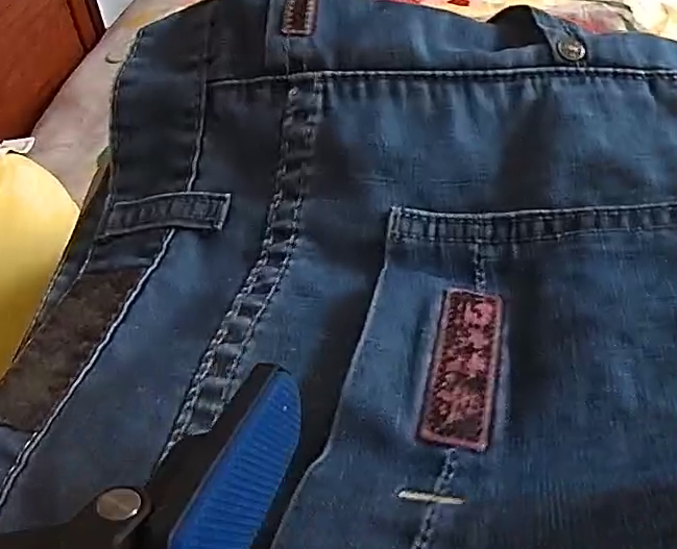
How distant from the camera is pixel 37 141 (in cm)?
70.5

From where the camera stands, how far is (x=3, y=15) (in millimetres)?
774

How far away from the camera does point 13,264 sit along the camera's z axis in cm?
39.7

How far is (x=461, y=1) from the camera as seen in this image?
2.758 feet

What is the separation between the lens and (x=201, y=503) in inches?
3.43

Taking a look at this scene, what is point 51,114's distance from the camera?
0.75 meters

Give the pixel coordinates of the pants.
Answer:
[622, 303]

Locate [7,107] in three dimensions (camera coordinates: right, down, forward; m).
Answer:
(-0.475, -0.212, 0.803)

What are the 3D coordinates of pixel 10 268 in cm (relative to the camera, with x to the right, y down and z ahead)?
(-22.2, 0.1, 39.5)

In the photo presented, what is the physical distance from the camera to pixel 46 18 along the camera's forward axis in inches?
34.77

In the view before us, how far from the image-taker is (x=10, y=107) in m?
0.81
